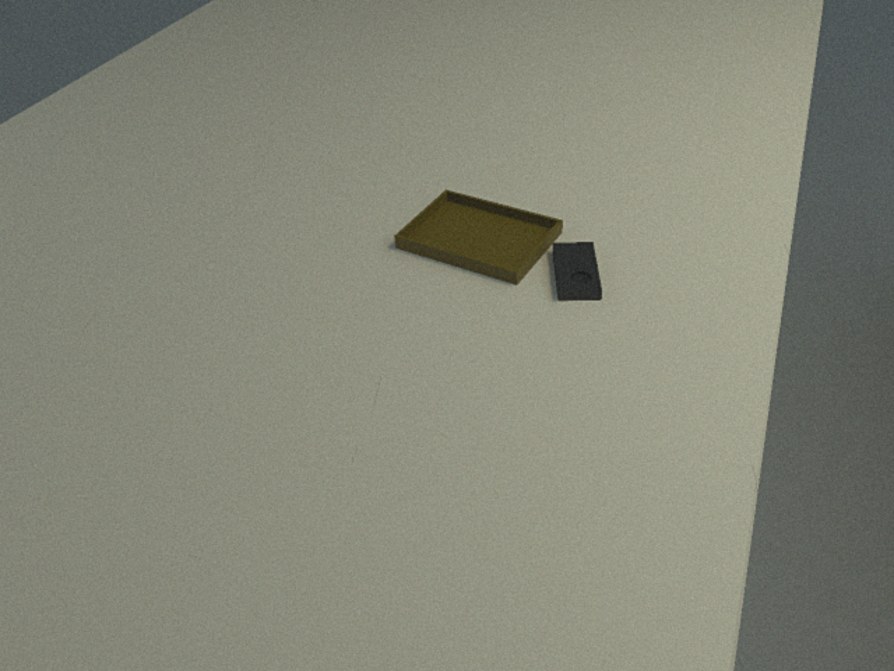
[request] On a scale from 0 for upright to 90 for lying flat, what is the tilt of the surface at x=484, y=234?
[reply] 90 deg.
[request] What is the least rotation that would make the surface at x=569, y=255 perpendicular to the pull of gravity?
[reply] 0 deg.
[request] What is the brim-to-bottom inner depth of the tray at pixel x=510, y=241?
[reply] 1 cm.
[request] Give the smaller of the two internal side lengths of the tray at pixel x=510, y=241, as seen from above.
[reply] 8 cm.
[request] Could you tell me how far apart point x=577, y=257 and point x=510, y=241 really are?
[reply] 6 cm.
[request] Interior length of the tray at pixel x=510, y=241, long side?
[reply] 11 cm.
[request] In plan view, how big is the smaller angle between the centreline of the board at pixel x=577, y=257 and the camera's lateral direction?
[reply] 88 deg.
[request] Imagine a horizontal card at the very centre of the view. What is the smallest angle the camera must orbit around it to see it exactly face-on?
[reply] 50 deg.
